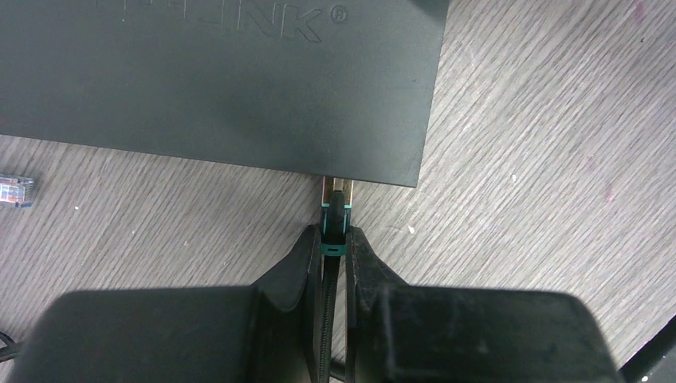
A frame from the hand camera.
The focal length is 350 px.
> How far off is the surface at (602, 202) from whoever took this picture? Roughly is fine.
152 mm
> 60 mm — is the surface at (127, 48) closer than that to the camera?
no
> In this picture, how far from the camera is the surface at (515, 49)? Roughly is fine.
139 mm
> What's the distance to the surface at (220, 197) from the camera position? Roughly is fine.
149 mm
> Let me check the distance from the surface at (33, 309) to the surface at (515, 49). Roughly is fine.
241 mm
> How far is the surface at (226, 80) from where the picture was taken? Roughly is fine.
116 mm
> what depth is the surface at (33, 309) at
Roughly is fine.
157 mm
> What's the range from the camera to the surface at (613, 148)? Roughly is fine.
148 mm
